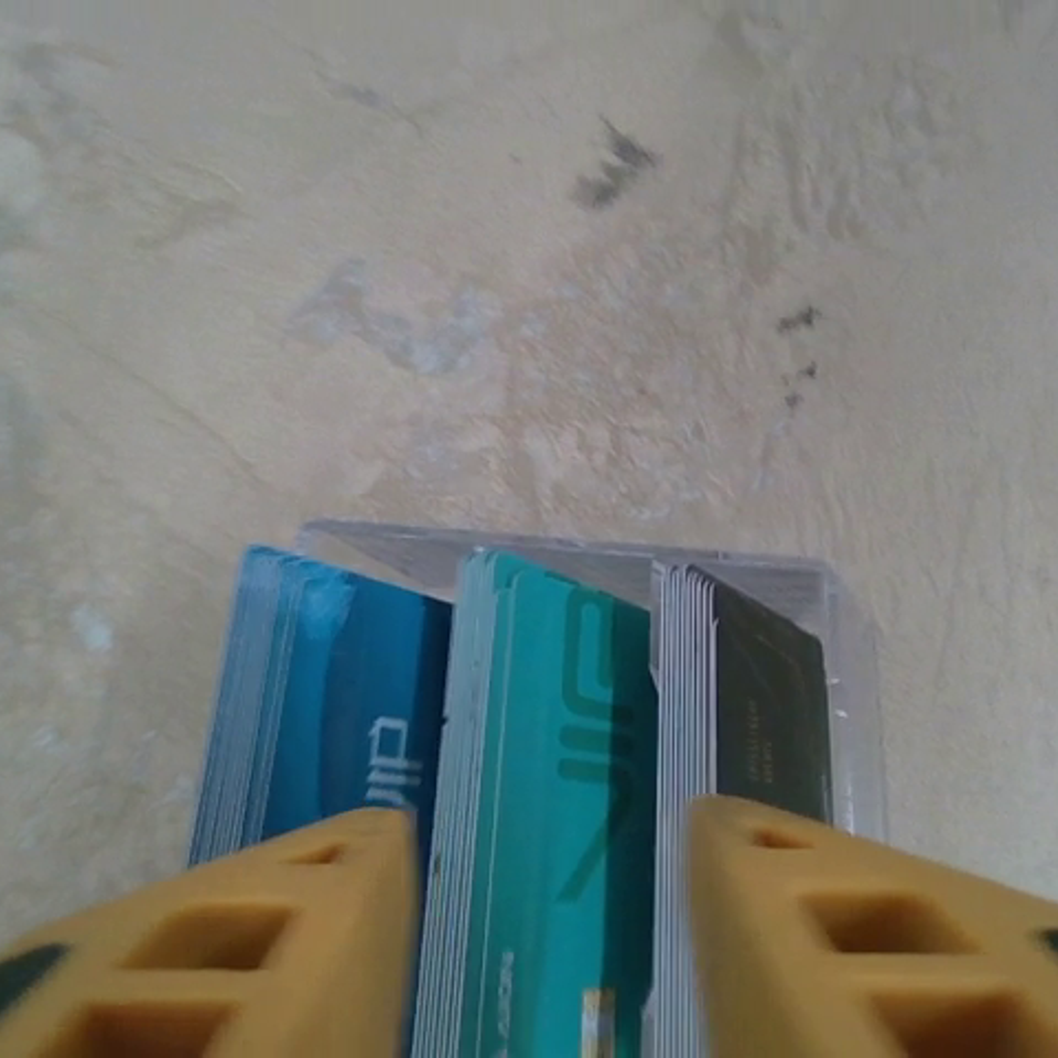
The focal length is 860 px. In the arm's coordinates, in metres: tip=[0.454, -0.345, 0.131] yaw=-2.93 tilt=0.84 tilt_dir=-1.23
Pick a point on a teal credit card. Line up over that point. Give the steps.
Teal credit card: at (565, 832)
Going straight down, the gripper lands at: (589, 847)
Error right in the picture ≈ -0.004 m
Error up in the picture ≈ 0.002 m
Picture right, in the arm's axes = (cos(yaw), sin(yaw)) = (cos(-2.93), sin(-2.93)) = (-0.978, -0.210)
Picture up, in the arm's axes = (-sin(yaw), cos(yaw)) = (0.210, -0.978)
Move = error right × picture right + error up × picture up = -0.004 × (-0.978, -0.210) + 0.002 × (0.210, -0.978) = (0.004, -0.001) m
Goal = tip + move = (0.454, -0.345) + (0.004, -0.001) = (0.458, -0.346) m
Distance to move = √(0.004² + (-0.001)²) = 0.004 m
Already lined up (within 0.02 m)? 0.004 < 0.02, so yes
